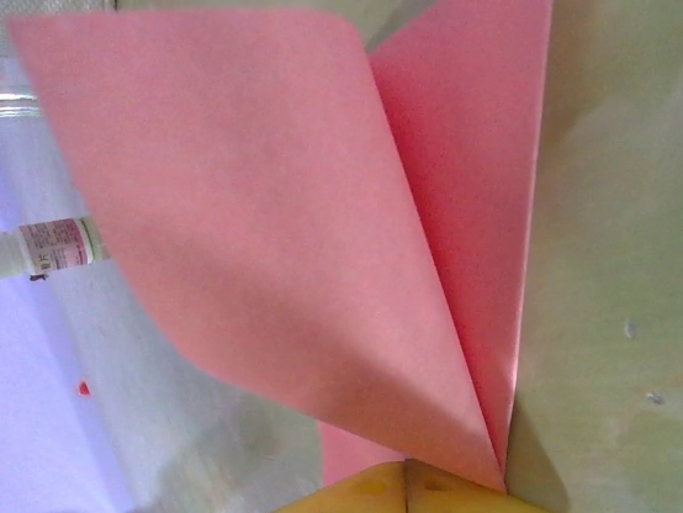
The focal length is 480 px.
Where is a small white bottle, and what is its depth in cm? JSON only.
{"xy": [40, 249], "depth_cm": 26.5}
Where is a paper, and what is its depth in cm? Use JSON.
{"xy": [226, 141], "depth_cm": 7.4}
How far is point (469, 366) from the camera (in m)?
0.07
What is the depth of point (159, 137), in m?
0.08
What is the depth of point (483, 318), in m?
0.07
